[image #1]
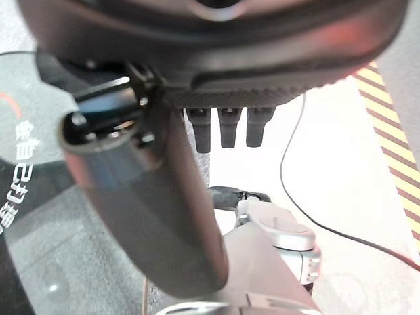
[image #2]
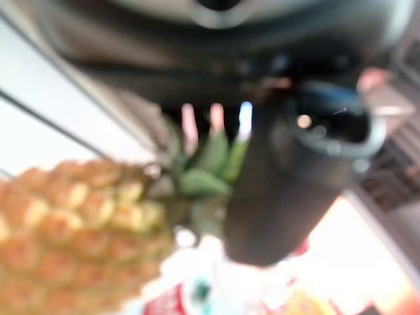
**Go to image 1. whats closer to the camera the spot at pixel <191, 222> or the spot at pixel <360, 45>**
The closer one is the spot at pixel <360, 45>.

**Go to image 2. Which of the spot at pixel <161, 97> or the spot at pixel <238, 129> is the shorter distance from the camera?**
Closer: the spot at pixel <161, 97>

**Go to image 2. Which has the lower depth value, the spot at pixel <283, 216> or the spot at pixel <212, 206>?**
The spot at pixel <283, 216>, it seems.

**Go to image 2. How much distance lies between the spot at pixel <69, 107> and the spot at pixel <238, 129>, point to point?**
Around 40in, point to point.

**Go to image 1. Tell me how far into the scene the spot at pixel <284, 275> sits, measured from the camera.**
It's 5in away.

